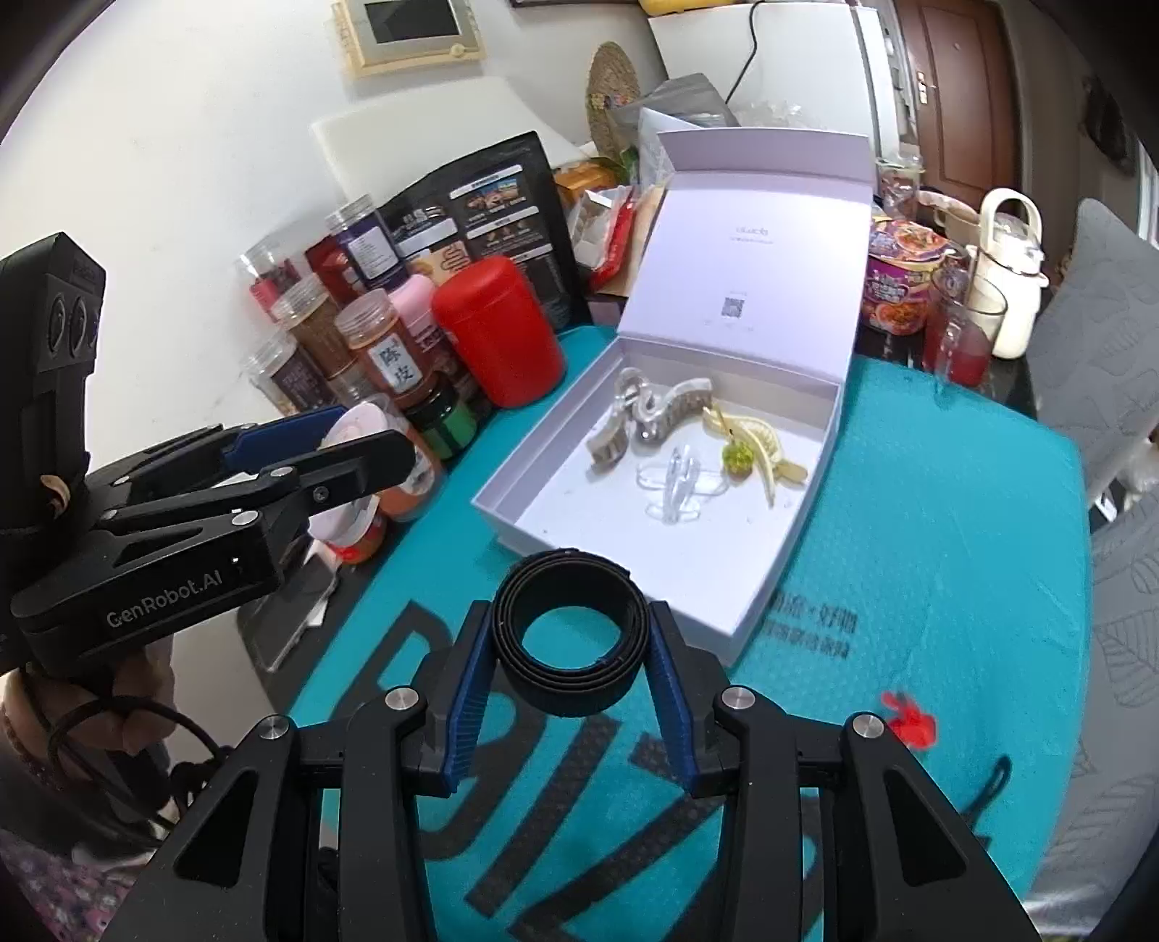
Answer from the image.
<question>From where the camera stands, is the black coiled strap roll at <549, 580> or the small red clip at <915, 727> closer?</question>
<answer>the black coiled strap roll</answer>
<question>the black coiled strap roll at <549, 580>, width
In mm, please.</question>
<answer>roughly 40 millimeters</answer>
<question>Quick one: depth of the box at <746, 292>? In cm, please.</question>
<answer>roughly 34.5 centimeters</answer>
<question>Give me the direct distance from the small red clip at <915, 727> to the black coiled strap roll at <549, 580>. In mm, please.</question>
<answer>roughly 243 millimeters</answer>
